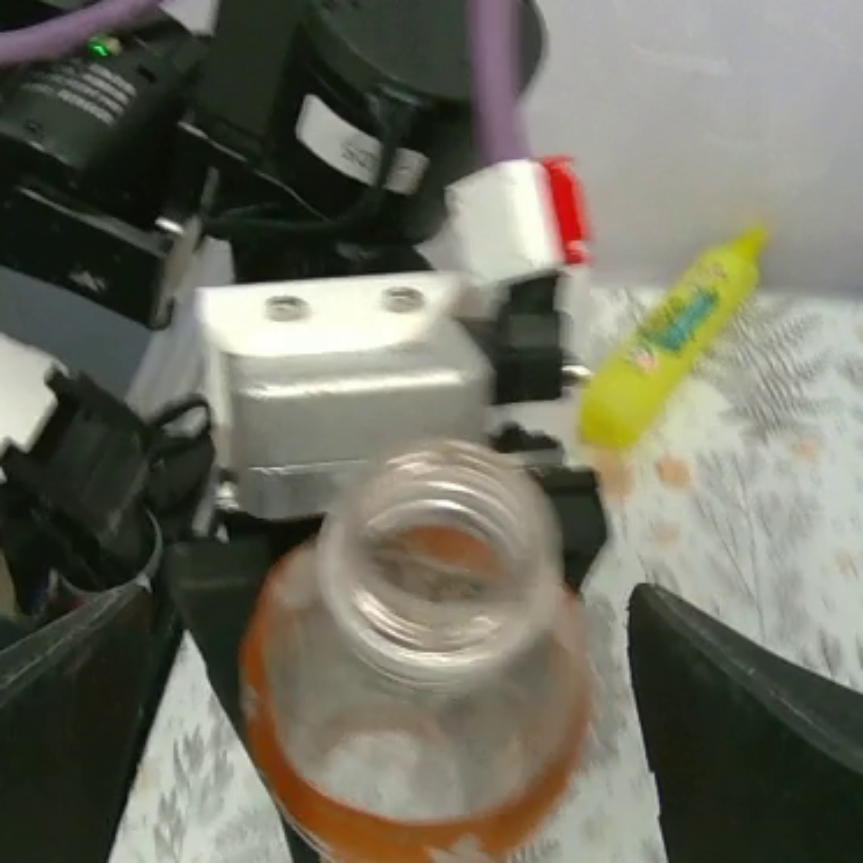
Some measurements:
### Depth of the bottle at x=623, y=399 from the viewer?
Approximately 54.1 centimetres.

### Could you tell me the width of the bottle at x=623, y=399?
I'd put it at 4.0 centimetres.

